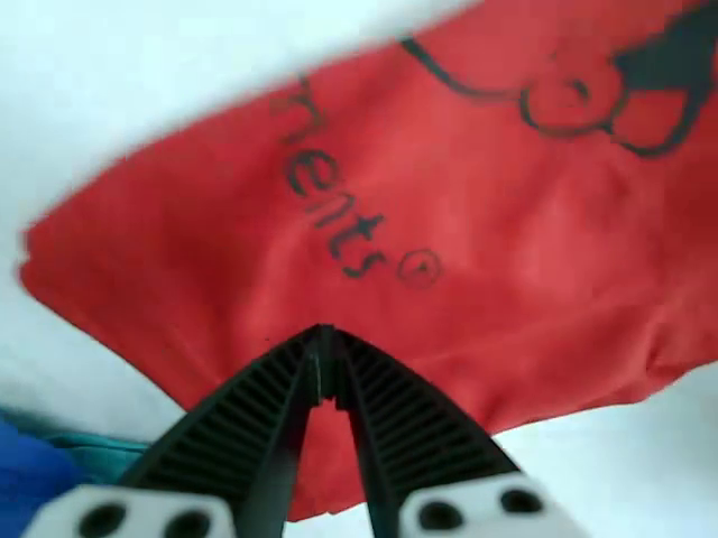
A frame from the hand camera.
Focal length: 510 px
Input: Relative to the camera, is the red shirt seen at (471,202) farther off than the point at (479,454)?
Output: Yes
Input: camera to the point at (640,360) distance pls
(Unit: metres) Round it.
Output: 0.18 metres
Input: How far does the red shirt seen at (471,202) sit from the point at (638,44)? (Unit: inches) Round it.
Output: 2 inches
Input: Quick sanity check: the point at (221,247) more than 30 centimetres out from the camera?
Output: No
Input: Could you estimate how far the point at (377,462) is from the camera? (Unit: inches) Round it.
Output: 3 inches
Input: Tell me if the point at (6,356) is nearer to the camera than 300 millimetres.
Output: Yes
